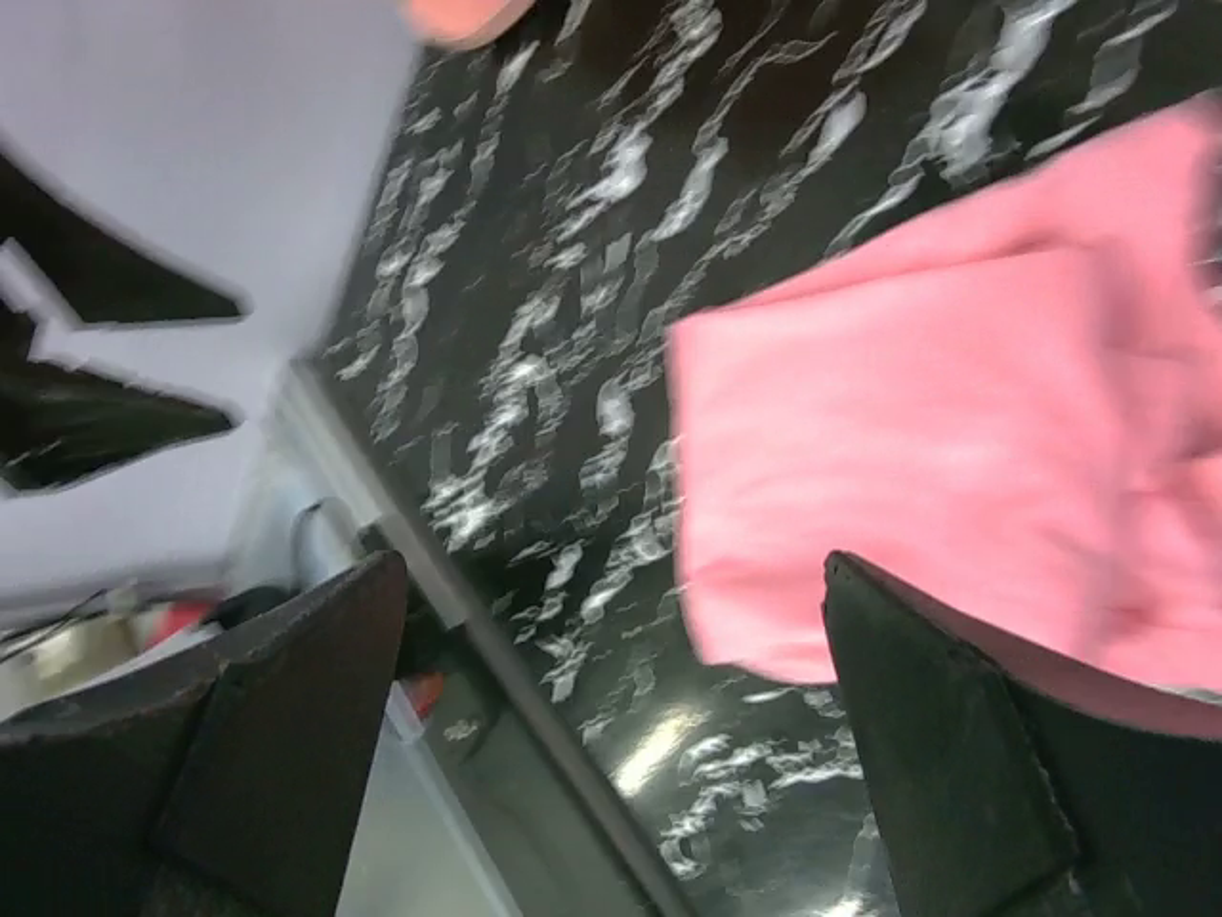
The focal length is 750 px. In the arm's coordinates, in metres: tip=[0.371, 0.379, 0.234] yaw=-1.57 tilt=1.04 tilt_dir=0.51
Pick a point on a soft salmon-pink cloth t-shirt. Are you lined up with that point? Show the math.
Soft salmon-pink cloth t-shirt: at (974, 405)
Where the gripper would land if it went straight down: (932, 506)
Offset right in the picture ≈ 0.016 m
Offset up in the picture ≈ 0.040 m
Picture right, in the arm's axes = (cos(yaw), sin(yaw)) = (cos(-1.57), sin(-1.57)) = (0.001, -1.000)
Picture up, in the arm's axes = (-sin(yaw), cos(yaw)) = (1.000, 0.001)
Move = offset right · picture right + offset up · picture up = 0.016 · (0.001, -1.000) + 0.040 · (1.000, 0.001) = (0.040, -0.016) m
New position = tip + move = (0.371, 0.379) + (0.040, -0.016) = (0.411, 0.363) m
Length of the move = √(0.040² + (-0.016)²) = 0.043 m
Lined up (within 0.02 m)? 0.043 ≥ 0.02, so no
